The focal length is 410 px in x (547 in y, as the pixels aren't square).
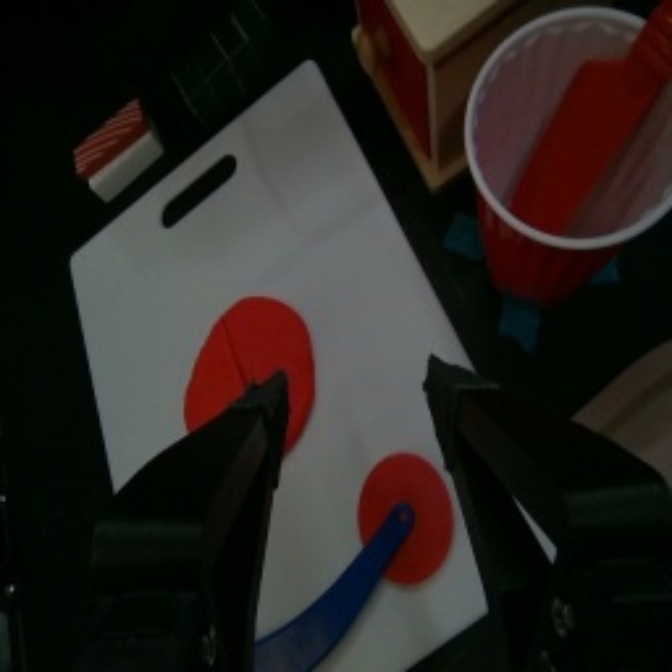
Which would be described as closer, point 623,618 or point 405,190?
point 623,618

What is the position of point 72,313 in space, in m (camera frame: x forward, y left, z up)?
(0.397, 0.258, 0.015)

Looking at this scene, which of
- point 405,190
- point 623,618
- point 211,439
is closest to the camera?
point 623,618

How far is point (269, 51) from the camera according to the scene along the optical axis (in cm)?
41.9

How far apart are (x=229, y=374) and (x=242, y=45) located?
0.25m

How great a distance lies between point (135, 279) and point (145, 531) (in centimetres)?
35.9

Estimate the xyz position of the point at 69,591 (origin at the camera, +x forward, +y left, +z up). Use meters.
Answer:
(0.323, 0.213, -0.153)

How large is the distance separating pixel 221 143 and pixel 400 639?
1.166 ft

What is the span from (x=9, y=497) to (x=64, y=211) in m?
0.22

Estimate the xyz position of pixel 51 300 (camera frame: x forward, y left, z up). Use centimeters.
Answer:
(40.8, 28.7, 2.5)

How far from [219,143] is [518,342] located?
307mm

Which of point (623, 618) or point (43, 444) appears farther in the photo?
point (43, 444)

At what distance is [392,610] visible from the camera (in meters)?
0.26

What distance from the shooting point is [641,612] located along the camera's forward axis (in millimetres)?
66

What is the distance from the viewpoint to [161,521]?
0.07 m

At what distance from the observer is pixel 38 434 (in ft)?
1.22

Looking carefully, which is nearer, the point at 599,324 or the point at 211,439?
the point at 211,439

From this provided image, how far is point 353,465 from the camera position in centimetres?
29.3

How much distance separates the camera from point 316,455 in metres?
0.30

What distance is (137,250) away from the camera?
1.298 ft

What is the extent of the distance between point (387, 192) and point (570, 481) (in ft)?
0.95

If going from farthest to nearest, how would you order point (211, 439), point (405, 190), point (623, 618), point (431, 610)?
point (405, 190) → point (431, 610) → point (211, 439) → point (623, 618)

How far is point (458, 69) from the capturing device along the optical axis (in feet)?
0.87
